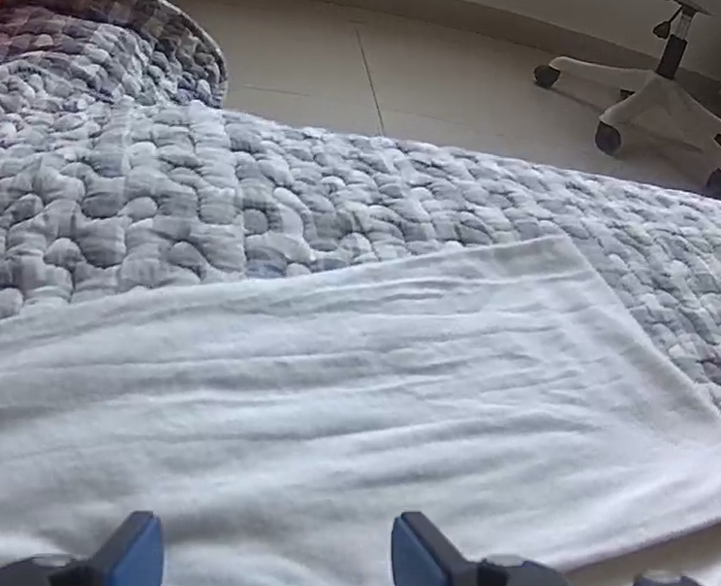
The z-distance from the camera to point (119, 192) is 277 mm.
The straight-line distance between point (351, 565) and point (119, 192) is 176 mm.
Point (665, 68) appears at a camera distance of 1662 mm.
